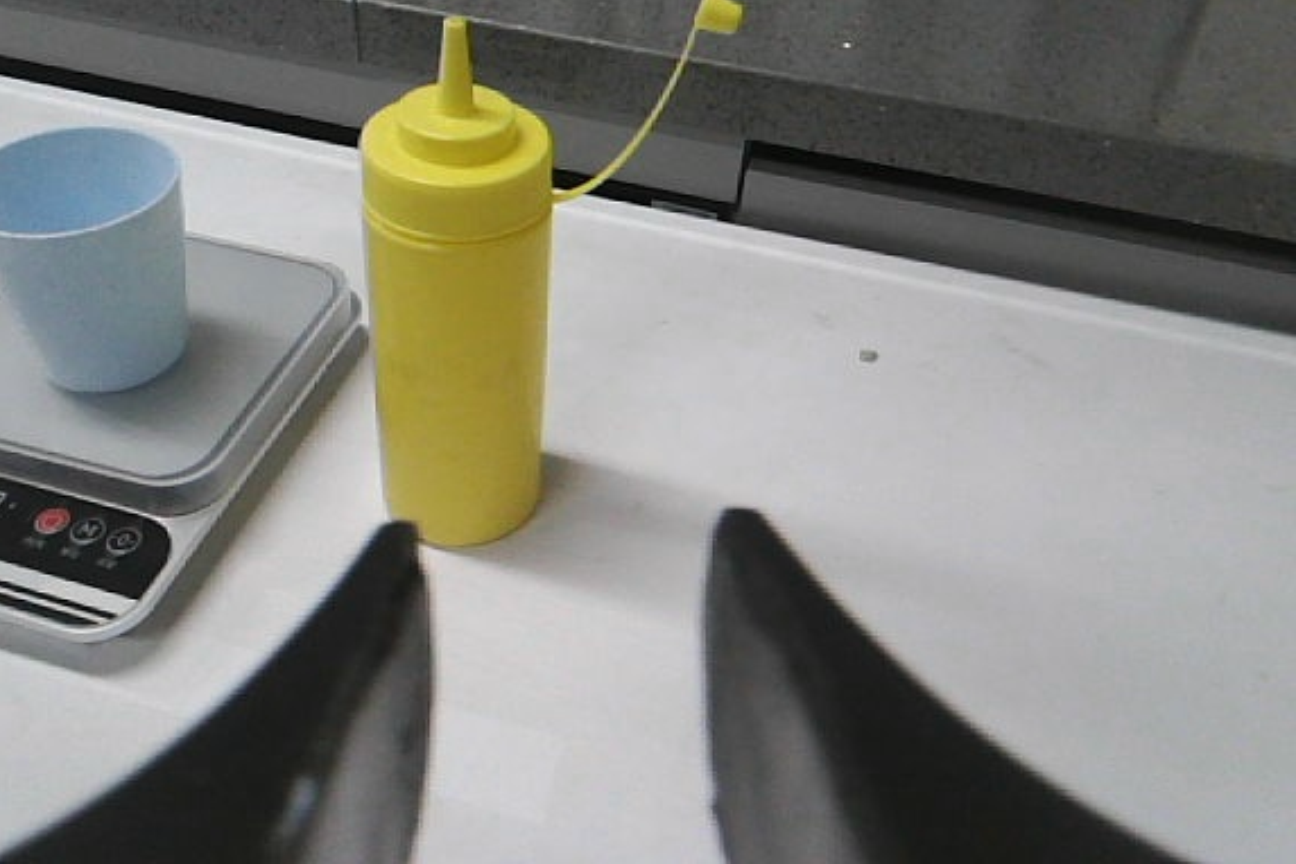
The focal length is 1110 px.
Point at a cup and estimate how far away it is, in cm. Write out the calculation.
Pixel: (91, 297)
Endpoints: (65, 129), (82, 391)
Size in the image = √((82 - 65)² + (391 - 129)²) = 263 px
Real size ≈ 10.0 cm
Distance = focal length · real size / size in the image = 1110 · 10.0 / 263 = 42.2 cm
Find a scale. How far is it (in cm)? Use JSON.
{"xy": [16, 500], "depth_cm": 41.1}
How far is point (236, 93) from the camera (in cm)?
68.2
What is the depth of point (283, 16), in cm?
62.5
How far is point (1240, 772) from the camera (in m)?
0.366
